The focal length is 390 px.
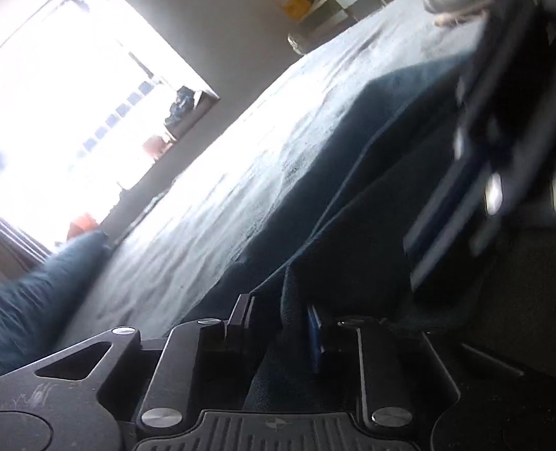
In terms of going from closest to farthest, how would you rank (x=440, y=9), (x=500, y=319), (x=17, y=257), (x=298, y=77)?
(x=500, y=319)
(x=440, y=9)
(x=298, y=77)
(x=17, y=257)

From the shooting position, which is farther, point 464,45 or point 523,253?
point 464,45

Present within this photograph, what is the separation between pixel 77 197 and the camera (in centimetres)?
253.1

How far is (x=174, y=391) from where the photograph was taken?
0.228ft

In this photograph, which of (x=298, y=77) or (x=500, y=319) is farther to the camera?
(x=298, y=77)

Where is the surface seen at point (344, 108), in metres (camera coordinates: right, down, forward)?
(0.086, -0.150, 0.478)

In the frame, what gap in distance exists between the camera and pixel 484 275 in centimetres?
14.6

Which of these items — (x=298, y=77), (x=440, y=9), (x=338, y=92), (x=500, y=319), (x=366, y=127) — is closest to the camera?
(x=500, y=319)

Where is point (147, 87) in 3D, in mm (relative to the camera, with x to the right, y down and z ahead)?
(-1030, -1083, 2807)

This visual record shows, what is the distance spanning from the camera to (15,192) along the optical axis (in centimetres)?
217.1

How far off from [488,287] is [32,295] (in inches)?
42.57

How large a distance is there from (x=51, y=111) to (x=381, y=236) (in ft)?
9.83

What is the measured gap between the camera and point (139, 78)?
2.77 m

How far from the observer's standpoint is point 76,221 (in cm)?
219.9

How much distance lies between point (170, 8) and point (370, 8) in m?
1.23

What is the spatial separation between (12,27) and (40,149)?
3.265 feet

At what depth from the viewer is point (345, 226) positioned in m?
0.16

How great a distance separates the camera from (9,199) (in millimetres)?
2094

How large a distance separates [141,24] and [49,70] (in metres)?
0.87

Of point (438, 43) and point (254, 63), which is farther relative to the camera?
point (254, 63)

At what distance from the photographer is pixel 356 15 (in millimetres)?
1907

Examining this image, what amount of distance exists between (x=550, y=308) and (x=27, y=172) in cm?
291.6

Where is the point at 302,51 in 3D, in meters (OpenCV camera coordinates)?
(0.122, -0.861, 1.786)
